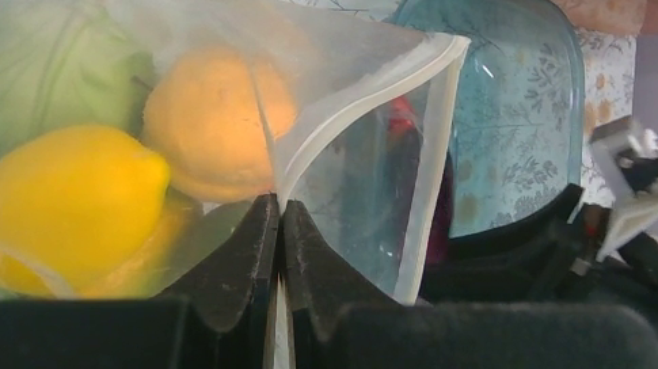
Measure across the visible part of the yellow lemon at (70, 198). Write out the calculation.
True span ≈ 7.6 cm
Endpoints: (13, 289), (115, 129)
Span in the image = sqrt((115 - 13)^2 + (289 - 129)^2) = 190 px
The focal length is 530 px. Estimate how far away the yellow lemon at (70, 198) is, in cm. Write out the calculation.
Depth = focal length * true span / span in the image = 530 * 7.6 / 190 = 21.2 cm
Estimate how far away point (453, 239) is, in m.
0.40
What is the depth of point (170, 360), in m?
0.03
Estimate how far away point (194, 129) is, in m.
0.24
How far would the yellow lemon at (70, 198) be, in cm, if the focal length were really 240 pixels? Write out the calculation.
Depth = focal length * true span / span in the image = 240 * 7.6 / 190 = 9.6 cm
